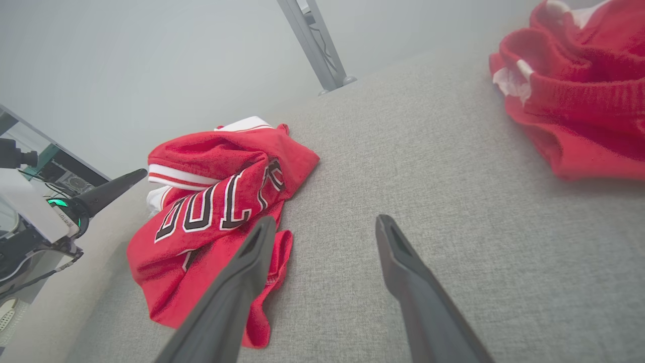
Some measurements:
In terms of depth, which comes first from the camera: the spot at pixel (319, 17) or the jersey at (201, 212)?
The jersey at (201, 212)

What's the length of the vector from the spot at pixel (319, 17) to the jersey at (201, 212) (cm)?
54.3 cm

Would you say the spot at pixel (500, 179) is behind the spot at pixel (581, 260), depth-wise, from the camera's view? Return a boolean.
True

